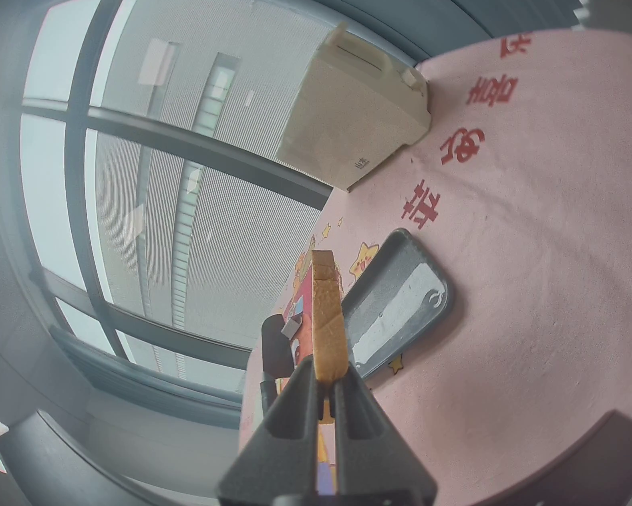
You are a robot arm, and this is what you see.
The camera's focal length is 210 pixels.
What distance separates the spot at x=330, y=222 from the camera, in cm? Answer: About 44.5 cm.
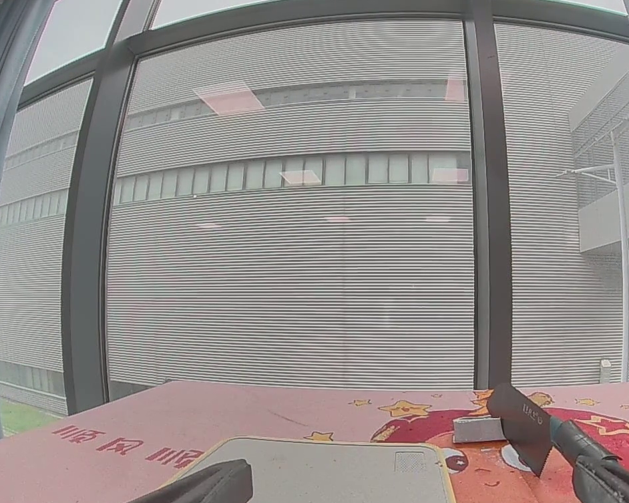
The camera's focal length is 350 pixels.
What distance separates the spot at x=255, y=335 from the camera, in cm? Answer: About 111.7 cm.
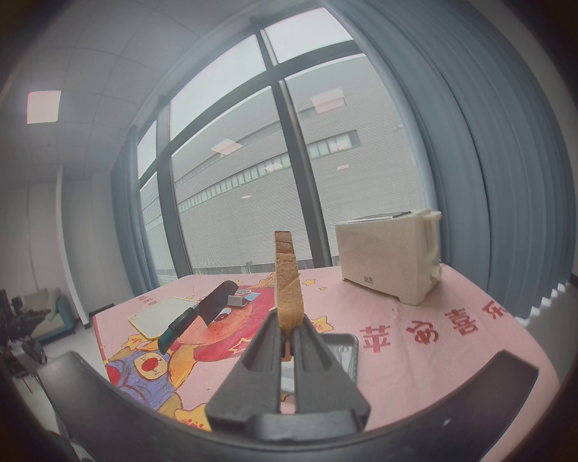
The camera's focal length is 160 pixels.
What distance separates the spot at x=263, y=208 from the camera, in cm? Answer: About 103.5 cm.
